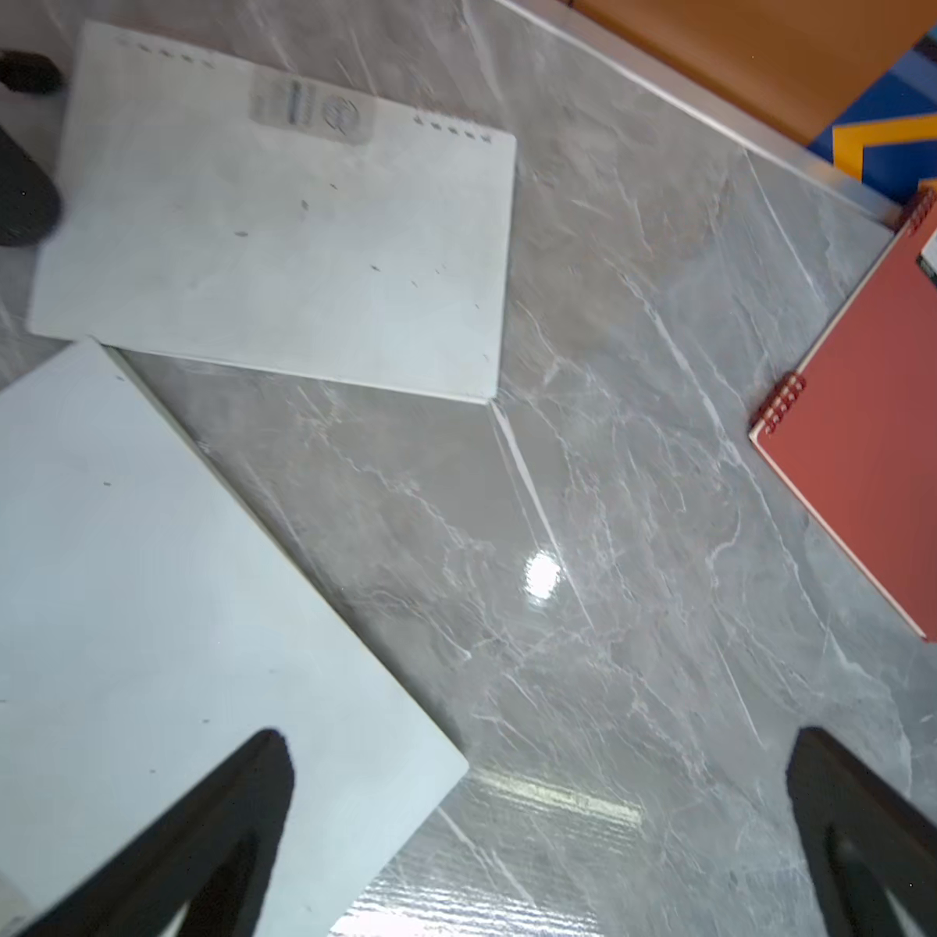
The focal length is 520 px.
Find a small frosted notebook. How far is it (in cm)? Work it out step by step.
Location: (282, 228)
Edges: (259, 370), (307, 78)
Apparent span = sqrt((307 - 259)**2 + (370 - 78)**2) = 296 px
Actual span ~ 15.6 cm
Depth = focal length * actual span / apparent span = 520 * 15.6 / 296 = 27.4 cm
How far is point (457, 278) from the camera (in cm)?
29.6
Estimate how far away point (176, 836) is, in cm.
6.8
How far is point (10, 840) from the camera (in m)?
0.21
